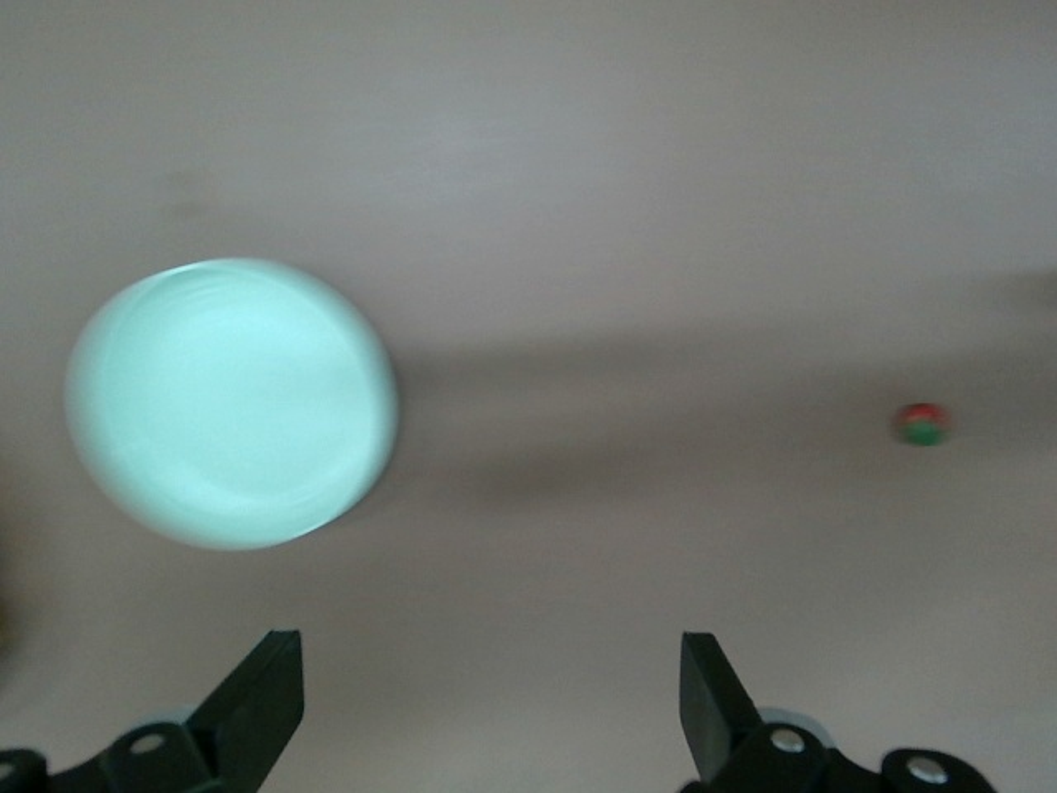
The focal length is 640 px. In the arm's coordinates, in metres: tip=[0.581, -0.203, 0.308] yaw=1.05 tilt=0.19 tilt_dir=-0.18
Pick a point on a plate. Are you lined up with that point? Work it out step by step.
Plate: pixel (230, 405)
Spot straight below the gripper: (491, 374)
Gap right in the picture ~ -0.185 m
Gap up in the picture ~ -0.015 m
Picture right, in the arm's axes = (cos(yaw), sin(yaw)) = (cos(1.05), sin(1.05)) = (0.498, 0.867)
Picture up, in the arm's axes = (-sin(yaw), cos(yaw)) = (-0.867, 0.498)
Move = gap right * picture right + gap up * picture up = -0.185 * (0.498, 0.867) + (-0.015) * (-0.867, 0.498) = (-0.079, -0.168) m
New position = tip + move = (0.581, -0.203) + (-0.079, -0.168) = (0.502, -0.371) m
Length of the move = sqrt((-0.079)**2 + (-0.168)**2) = 0.186 m
Lined up (within 0.02 m)? 0.186 >= 0.02, so no
